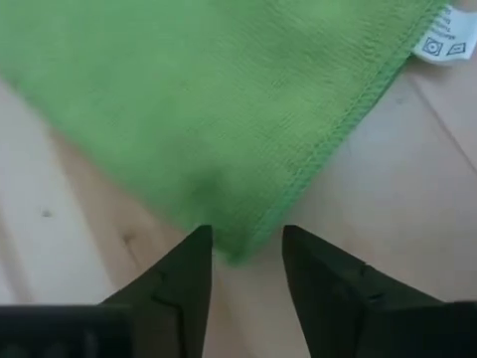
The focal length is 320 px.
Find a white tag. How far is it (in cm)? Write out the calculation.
Position in the image: (446, 46)
Opposite edges: (432, 24), (475, 45)
Size in pixels = sqrt((475 - 432)^2 + (45 - 24)^2) = 48 px
True size: about 1.5 cm
Distance from the camera = focal length * true size / size in pixels = 320 * 1.5 / 48 = 10.0 cm
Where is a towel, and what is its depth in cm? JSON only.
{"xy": [208, 93], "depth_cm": 12.5}
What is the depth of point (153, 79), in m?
0.131
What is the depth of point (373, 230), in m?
0.117
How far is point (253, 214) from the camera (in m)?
0.118
